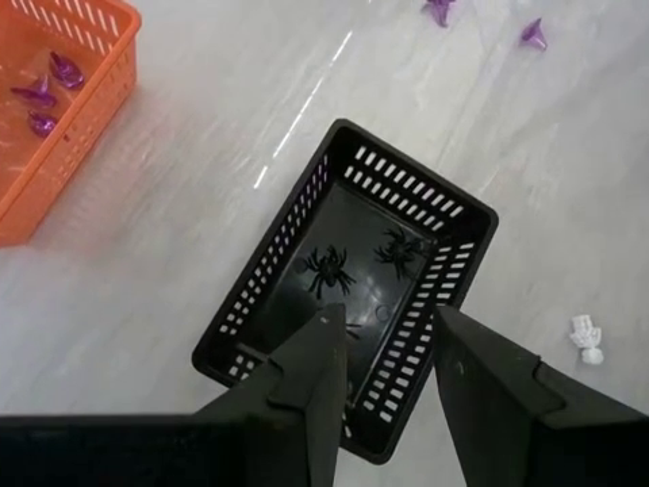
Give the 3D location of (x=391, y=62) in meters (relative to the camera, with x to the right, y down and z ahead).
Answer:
(0.050, -0.133, 0.320)

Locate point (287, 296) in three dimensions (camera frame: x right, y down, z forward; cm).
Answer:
(-2.3, 3.3, 27.6)

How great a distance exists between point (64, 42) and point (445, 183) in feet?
0.825

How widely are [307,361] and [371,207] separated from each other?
227mm

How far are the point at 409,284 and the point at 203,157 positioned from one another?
15.8cm

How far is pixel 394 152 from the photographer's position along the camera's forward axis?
0.248 m

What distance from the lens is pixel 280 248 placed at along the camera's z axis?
26.3cm

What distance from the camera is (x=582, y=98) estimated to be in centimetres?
34.1

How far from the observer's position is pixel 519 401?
61 millimetres

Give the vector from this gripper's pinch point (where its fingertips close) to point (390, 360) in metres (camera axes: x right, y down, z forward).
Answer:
(0.024, 0.051, 0.157)

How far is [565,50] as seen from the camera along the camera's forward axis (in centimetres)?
34.6

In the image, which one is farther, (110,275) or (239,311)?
(110,275)

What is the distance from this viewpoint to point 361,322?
0.280 metres

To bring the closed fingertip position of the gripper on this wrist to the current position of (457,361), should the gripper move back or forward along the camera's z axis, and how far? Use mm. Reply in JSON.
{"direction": "back", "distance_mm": 24}

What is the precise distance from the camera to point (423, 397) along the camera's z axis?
281 mm

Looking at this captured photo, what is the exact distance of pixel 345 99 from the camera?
0.310 m

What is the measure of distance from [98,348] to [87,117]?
130 mm

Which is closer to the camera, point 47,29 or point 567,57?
point 47,29

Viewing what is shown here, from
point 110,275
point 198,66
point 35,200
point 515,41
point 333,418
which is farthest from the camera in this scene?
point 515,41

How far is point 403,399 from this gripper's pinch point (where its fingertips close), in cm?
13.8

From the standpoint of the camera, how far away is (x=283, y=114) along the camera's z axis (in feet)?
0.988

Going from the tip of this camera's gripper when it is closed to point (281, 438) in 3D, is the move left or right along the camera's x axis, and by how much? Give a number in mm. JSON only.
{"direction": "left", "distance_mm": 21}

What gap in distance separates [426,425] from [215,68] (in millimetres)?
275

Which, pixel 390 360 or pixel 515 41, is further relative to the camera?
pixel 515 41

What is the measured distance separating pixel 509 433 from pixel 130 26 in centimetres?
25.7

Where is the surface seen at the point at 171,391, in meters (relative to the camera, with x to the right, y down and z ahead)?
(-0.090, 0.087, 0.261)

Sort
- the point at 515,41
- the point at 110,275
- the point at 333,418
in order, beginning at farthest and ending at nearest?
the point at 515,41, the point at 110,275, the point at 333,418
